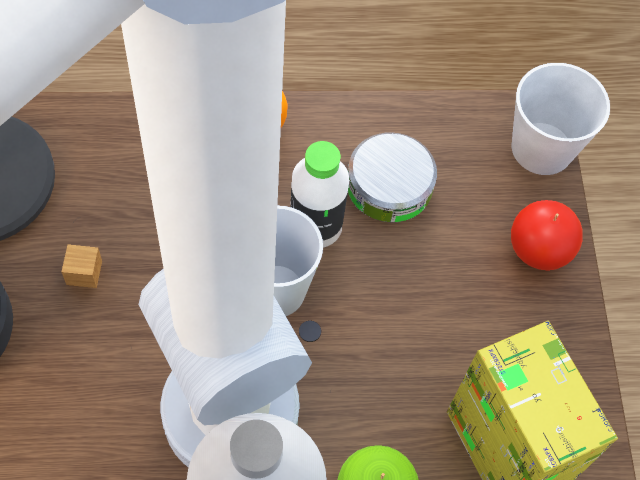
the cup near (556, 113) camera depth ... 106 cm.
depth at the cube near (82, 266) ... 95 cm.
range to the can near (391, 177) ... 100 cm.
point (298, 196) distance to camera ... 93 cm.
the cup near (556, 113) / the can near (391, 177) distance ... 19 cm.
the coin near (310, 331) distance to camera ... 96 cm.
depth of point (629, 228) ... 202 cm.
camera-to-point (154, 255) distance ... 99 cm.
